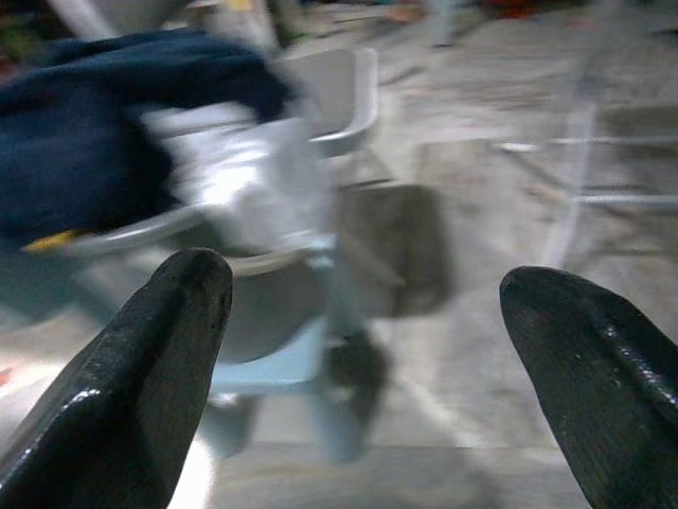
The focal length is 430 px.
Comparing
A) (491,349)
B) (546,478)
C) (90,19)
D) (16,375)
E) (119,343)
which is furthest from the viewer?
(16,375)

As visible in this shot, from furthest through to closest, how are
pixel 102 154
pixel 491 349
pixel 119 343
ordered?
pixel 491 349
pixel 102 154
pixel 119 343

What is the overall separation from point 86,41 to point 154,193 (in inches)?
6.93

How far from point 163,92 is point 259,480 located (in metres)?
0.712

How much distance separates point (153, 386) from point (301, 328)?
588 mm

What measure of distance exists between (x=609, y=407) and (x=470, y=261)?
3.312 feet

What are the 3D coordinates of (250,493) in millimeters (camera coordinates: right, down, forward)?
(-172, 449, 793)

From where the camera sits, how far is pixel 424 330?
936 millimetres

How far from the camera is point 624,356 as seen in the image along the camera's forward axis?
0.204 feet

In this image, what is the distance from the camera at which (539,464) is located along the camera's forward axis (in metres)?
0.737

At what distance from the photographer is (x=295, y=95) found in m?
0.426

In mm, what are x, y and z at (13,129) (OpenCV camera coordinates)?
(-268, -99, 346)

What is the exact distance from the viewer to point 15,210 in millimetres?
350

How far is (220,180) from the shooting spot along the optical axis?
1.248ft

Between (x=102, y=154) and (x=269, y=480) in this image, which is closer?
(x=102, y=154)

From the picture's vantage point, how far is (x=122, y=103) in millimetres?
355

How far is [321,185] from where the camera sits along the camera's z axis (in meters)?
0.436

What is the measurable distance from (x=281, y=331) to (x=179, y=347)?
54.5cm

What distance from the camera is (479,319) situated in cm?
92.6

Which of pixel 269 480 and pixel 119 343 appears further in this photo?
pixel 269 480

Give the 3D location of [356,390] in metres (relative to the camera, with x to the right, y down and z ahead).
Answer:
(0.028, 0.283, 0.878)

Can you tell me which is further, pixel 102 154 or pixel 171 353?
pixel 102 154

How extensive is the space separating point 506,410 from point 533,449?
75 millimetres
